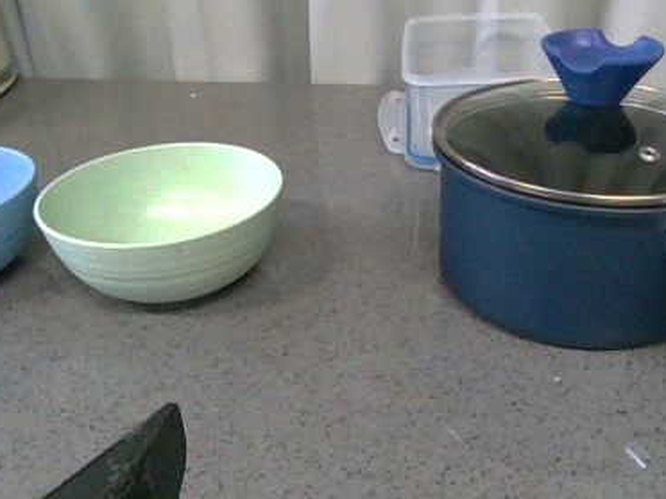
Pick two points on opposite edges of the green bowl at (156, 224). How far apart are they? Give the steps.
True size ≈ 12.4 cm
Opposite edges: (36, 222), (274, 222)
Size in pixels = 274 − 36 = 238 px
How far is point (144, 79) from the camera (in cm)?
79.1
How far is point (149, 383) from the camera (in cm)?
34.3
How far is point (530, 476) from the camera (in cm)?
29.2
